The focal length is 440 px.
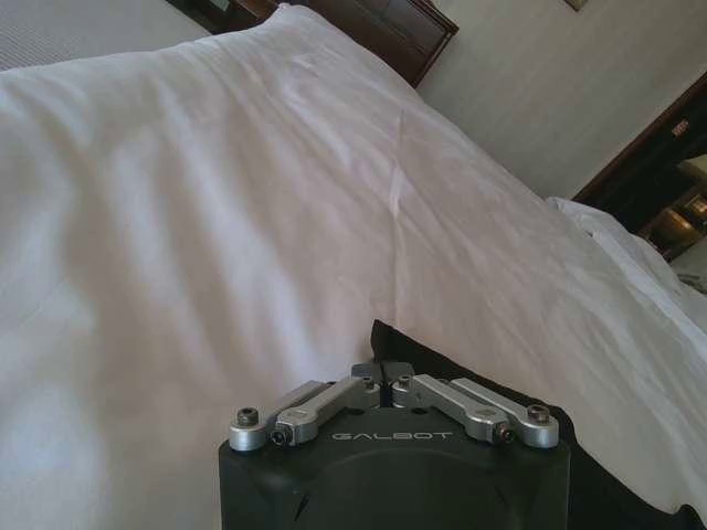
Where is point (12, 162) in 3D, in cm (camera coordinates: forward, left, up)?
(20.6, 16.4, 5.2)

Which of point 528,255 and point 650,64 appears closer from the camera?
point 528,255

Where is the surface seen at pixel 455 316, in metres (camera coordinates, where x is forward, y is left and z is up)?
(0.342, -0.078, -0.036)

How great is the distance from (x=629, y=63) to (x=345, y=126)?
3.195m

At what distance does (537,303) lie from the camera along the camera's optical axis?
518mm

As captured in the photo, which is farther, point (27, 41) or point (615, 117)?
point (615, 117)

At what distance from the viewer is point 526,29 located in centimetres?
283.3

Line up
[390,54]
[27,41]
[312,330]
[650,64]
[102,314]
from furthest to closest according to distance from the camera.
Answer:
1. [650,64]
2. [390,54]
3. [27,41]
4. [312,330]
5. [102,314]

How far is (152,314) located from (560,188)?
143.64 inches

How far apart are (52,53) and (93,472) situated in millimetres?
704

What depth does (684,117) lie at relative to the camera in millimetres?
2901

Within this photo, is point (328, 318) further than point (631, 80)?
No

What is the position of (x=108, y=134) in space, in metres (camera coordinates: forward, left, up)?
(0.268, 0.153, 0.085)

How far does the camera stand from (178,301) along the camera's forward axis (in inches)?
8.14

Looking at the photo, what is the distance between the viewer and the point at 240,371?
19.7 cm

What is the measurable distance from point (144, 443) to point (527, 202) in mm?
1027

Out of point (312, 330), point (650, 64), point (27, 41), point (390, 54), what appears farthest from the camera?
point (650, 64)

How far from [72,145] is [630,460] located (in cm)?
47.8

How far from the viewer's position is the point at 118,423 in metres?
0.147

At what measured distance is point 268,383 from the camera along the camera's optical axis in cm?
20.2

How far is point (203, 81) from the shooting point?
0.419 metres

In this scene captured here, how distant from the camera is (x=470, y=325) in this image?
35.2cm

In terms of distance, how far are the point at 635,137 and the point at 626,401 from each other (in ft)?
11.013
